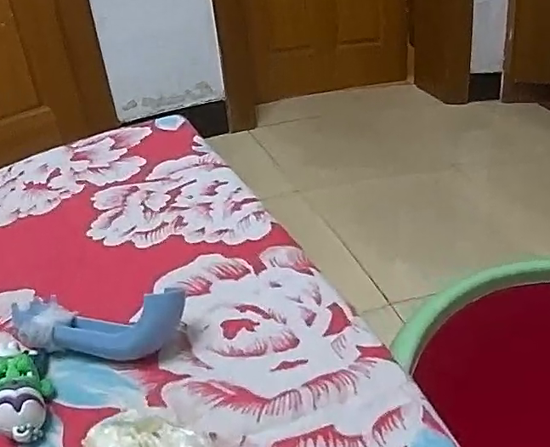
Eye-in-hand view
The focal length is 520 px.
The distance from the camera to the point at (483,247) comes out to 1.19 meters.
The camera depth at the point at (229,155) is 1.66 meters.
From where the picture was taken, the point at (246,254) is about 0.24 meters away.
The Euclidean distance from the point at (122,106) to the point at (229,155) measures 0.38 meters.
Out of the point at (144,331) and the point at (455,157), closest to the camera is the point at (144,331).
